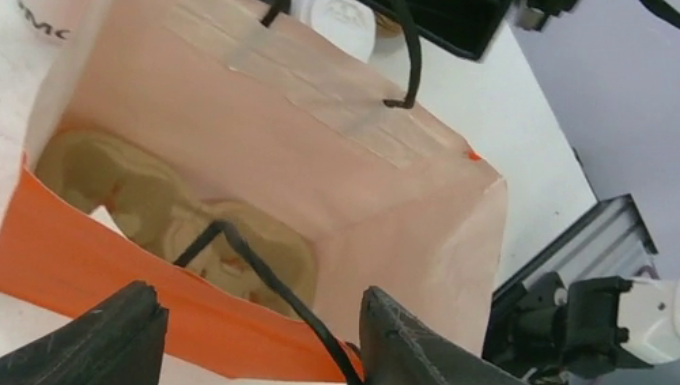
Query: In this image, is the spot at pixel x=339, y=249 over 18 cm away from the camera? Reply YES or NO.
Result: YES
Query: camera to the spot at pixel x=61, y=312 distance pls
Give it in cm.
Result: Around 40 cm
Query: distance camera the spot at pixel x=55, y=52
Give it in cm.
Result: Around 46 cm
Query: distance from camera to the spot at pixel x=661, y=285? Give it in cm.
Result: Around 53 cm
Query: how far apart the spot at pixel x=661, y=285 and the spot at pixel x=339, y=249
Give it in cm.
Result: Around 30 cm
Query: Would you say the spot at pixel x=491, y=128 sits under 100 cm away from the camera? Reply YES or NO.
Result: YES
